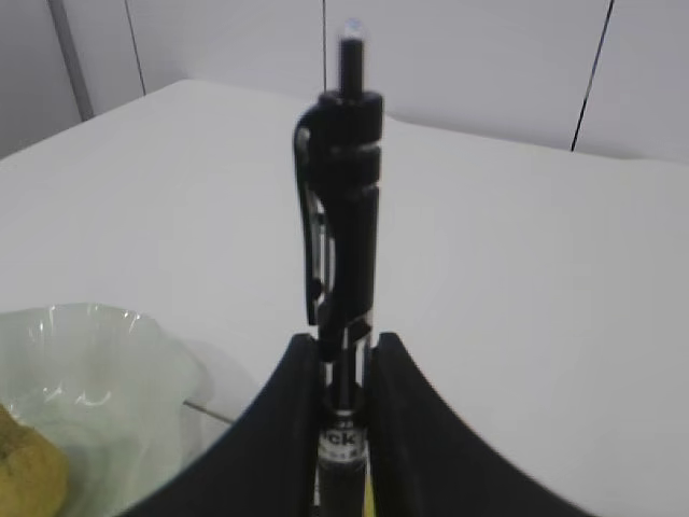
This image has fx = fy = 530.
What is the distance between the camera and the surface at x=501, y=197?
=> approximately 0.643 metres
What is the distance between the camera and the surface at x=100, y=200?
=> approximately 0.638 metres
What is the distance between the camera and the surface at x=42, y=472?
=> approximately 0.293 metres
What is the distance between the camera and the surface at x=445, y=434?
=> approximately 0.078 metres
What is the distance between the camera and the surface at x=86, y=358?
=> approximately 0.391 metres
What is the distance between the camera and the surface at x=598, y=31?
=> approximately 0.680 metres
